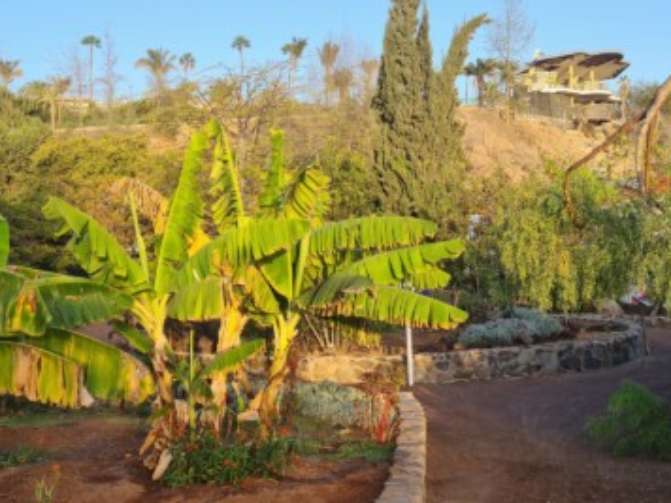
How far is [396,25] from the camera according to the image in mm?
28627

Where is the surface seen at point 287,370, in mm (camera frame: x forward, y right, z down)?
(10795, -561, 1381)

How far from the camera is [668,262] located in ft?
36.7

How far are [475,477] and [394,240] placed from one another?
3.01 meters

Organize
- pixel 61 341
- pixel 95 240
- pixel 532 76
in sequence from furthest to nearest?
pixel 532 76, pixel 95 240, pixel 61 341

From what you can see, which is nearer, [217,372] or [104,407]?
[217,372]

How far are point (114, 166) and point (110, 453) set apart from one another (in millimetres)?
25712

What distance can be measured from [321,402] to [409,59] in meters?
16.7

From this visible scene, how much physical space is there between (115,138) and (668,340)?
2203 centimetres

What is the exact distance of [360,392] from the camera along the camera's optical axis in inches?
558

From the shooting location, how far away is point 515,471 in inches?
443

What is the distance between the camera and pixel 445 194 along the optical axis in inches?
1075

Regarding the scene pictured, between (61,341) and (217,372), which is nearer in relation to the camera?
(61,341)

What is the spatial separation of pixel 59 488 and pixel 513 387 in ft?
40.3

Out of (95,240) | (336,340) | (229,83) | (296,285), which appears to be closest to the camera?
(95,240)

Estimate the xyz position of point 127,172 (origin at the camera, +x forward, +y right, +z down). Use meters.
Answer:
(35.07, -7.98, -3.04)

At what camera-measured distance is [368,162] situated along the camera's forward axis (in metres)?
32.2

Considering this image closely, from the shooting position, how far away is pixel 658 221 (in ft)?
38.1

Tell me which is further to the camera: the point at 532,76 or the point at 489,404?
the point at 532,76

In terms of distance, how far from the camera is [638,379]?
19010mm

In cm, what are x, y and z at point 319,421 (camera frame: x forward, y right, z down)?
(1344, -24, 245)

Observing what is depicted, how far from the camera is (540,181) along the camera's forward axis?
2403 cm

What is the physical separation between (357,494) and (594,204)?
6.73m
